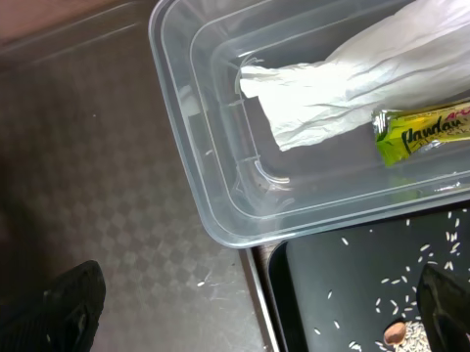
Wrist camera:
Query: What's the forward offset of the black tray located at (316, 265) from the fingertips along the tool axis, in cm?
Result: 13.5 cm ahead.
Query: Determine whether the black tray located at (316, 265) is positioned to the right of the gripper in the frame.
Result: yes
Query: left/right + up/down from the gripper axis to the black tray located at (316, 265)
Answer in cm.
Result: The gripper should go 4.9 cm right and 10.5 cm down.
